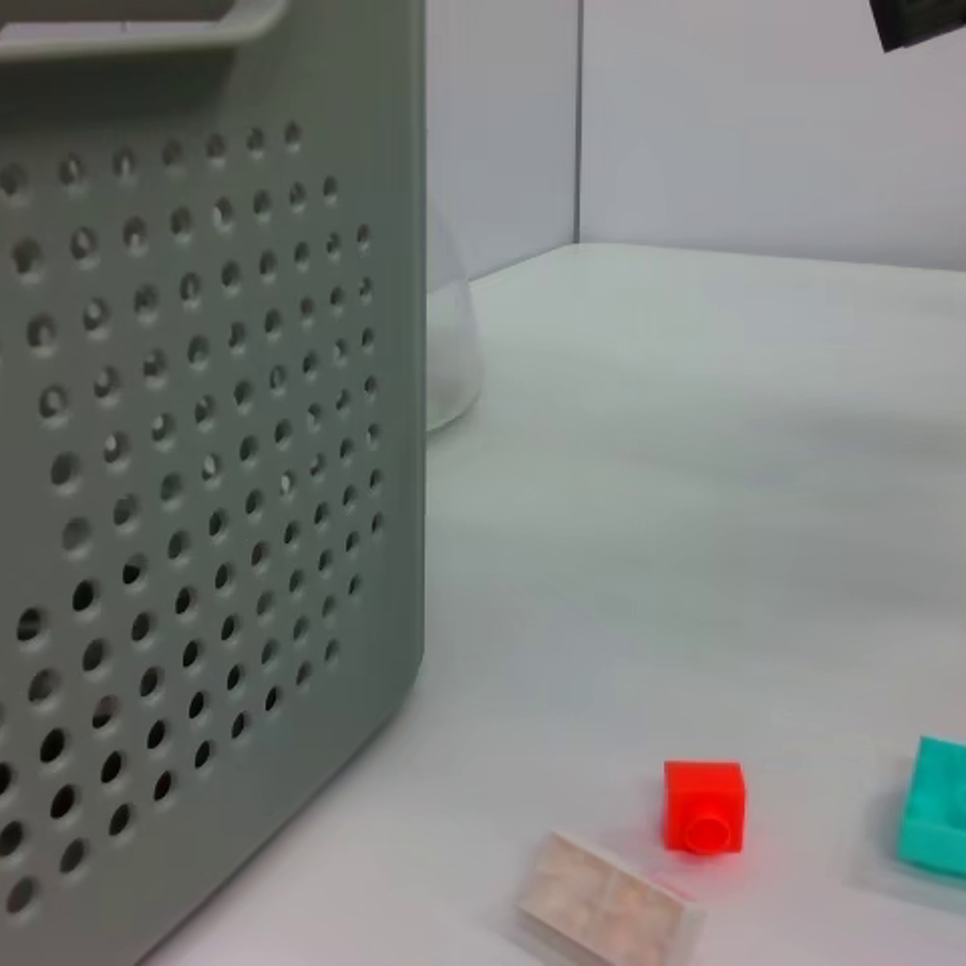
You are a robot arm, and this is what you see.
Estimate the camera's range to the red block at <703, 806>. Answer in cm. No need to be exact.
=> I'd estimate 25 cm.
